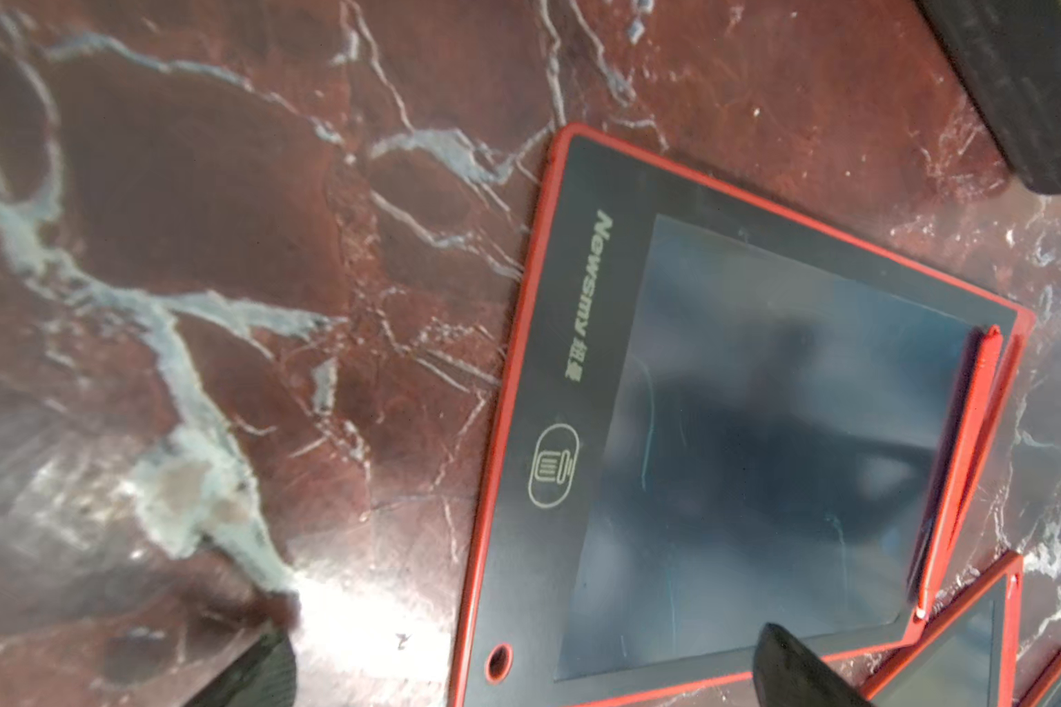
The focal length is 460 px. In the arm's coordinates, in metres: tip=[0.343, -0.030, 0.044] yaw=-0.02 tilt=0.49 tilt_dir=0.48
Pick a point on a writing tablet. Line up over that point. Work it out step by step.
Writing tablet: at (752, 372)
Spot straight below the gripper: (486, 580)
Error right in the image ≈ 0.082 m
Error up in the image ≈ 0.042 m
Image right, in the arm's axes = (cos(yaw), sin(yaw)) = (cos(-0.02), sin(-0.02)) = (1.000, -0.020)
Image up, in the arm's axes = (-sin(yaw), cos(yaw)) = (0.020, 1.000)
Move = error right * image right + error up * image up = 0.082 * (1.000, -0.020) + 0.042 * (0.020, 1.000) = (0.083, 0.040) m
Target = tip + move = (0.343, -0.030) + (0.083, 0.040) = (0.426, 0.010) m
Distance to move = sqrt(0.083^2 + 0.040^2) = 0.092 m
Lined up before the move (within 0.02 m)? 0.092 >= 0.02, so no
